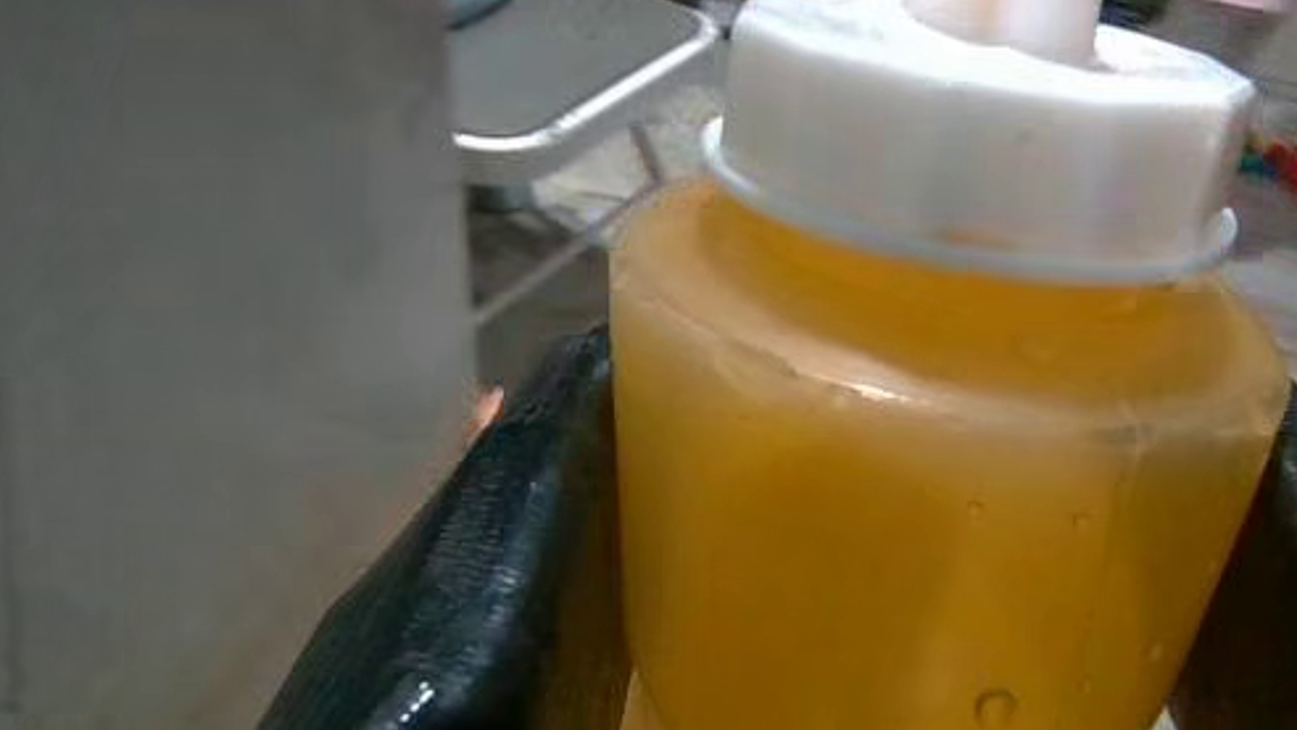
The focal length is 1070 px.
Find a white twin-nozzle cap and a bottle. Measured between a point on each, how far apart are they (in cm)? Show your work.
White twin-nozzle cap: pixel (960, 122), depth ≈ 5.7 cm
Bottle: pixel (952, 399), depth ≈ 5.9 cm
Gap in the image plane ≈ 1.5 cm
Depth gap = 5.9 - 5.7 = 0.2 cm
Distance = √(gap in the image plane² + depth gap²) = √(1.5² + 0.2²) = 1.5 cm
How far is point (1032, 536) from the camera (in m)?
0.061
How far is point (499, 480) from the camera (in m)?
0.067
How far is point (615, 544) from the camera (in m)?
0.074
